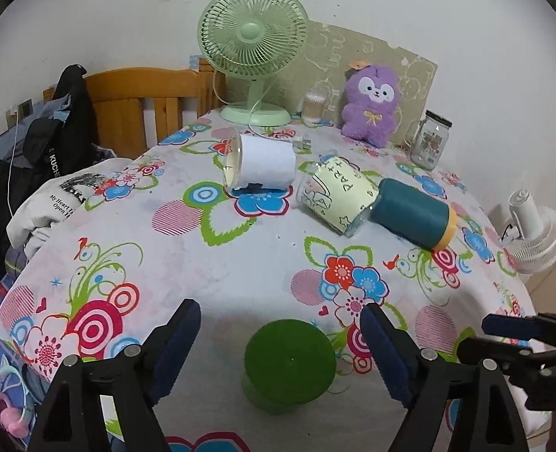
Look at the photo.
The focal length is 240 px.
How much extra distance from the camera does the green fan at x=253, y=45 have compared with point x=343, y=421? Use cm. 23.3
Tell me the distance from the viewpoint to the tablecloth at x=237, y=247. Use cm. 22.4
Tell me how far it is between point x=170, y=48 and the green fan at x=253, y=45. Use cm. 39.3
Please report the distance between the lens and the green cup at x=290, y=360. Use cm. 10.7
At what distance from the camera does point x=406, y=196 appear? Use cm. 25.5
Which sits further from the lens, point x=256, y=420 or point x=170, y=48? point x=170, y=48
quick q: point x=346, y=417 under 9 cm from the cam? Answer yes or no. No.
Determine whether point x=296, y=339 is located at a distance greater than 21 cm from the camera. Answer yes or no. No.
